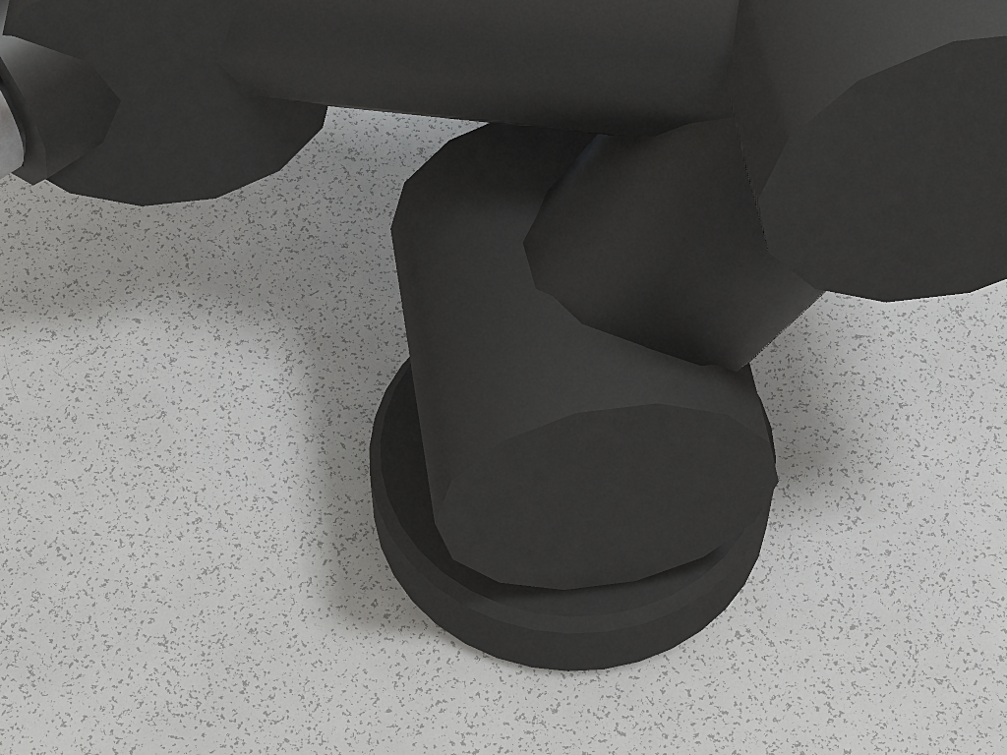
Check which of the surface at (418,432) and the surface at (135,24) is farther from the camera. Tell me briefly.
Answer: The surface at (418,432) is further away.
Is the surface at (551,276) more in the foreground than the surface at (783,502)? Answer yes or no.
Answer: Yes
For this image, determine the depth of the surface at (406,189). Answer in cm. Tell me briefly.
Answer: Estimated at 71.3 cm.
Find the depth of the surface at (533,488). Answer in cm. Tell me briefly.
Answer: 66.1 cm, roughly.
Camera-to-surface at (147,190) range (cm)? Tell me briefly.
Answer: Close to 70.2 cm.
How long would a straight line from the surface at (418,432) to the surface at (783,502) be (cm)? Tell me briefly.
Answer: Approximately 13.3 cm.
